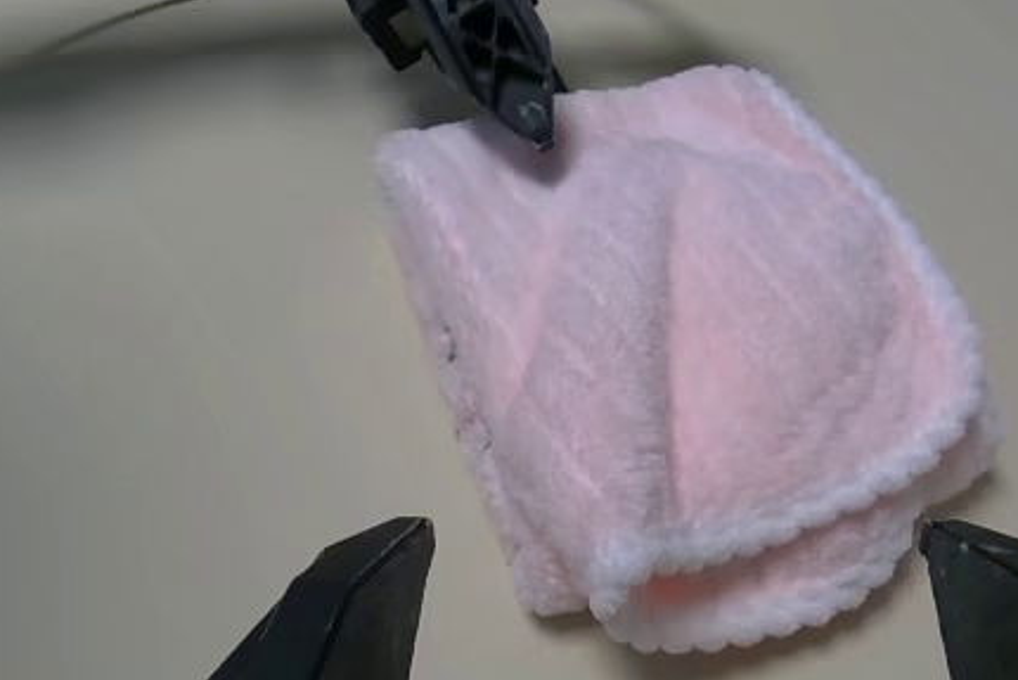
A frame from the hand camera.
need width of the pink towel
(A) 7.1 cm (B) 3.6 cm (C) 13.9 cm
C
